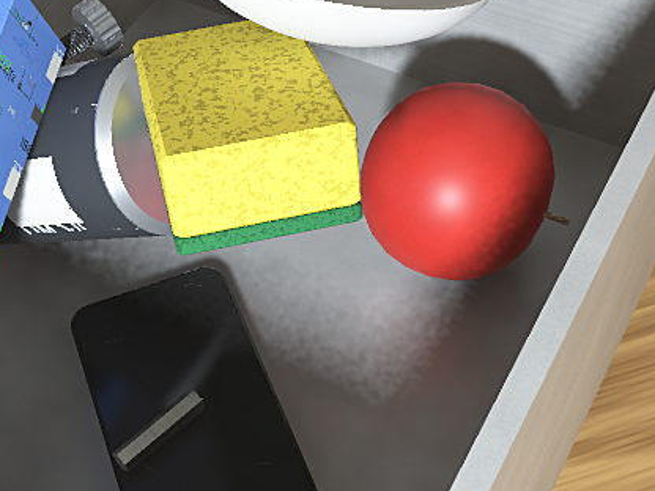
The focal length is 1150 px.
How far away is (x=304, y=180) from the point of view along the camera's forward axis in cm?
35.5

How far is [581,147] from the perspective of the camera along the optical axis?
0.546 m

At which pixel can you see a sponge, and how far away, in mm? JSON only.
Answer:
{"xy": [246, 136], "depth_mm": 347}

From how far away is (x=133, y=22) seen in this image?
60.9 cm

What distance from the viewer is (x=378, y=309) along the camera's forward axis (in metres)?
0.493

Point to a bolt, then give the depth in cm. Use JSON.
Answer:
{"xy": [92, 30], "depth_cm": 45.3}

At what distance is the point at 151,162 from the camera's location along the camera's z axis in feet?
1.425

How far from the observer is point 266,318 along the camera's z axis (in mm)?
491

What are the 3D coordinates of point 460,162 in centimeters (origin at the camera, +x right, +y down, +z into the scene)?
(5.0, -3.2, 44.1)

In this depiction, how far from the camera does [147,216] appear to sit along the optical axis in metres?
0.432

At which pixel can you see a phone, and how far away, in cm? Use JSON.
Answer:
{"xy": [218, 472], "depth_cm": 43.9}

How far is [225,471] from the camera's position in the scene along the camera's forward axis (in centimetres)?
44.0

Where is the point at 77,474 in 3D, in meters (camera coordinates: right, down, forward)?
(-0.098, 0.090, 0.448)
